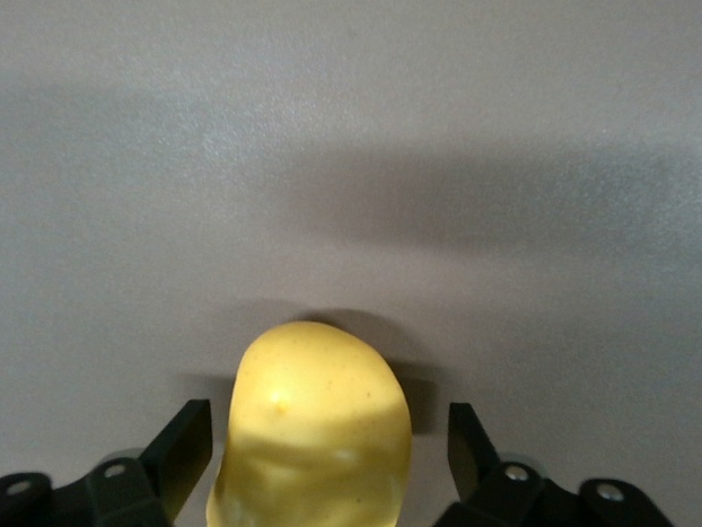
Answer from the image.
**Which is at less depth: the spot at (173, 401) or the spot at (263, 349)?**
the spot at (263, 349)

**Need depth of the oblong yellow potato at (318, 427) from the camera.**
around 0.116m

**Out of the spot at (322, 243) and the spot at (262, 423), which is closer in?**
the spot at (262, 423)

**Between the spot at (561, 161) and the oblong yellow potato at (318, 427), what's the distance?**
around 0.102m

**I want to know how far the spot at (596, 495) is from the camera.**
around 0.097m

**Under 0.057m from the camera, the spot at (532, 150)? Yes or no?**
no

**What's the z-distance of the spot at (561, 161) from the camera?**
around 0.127m

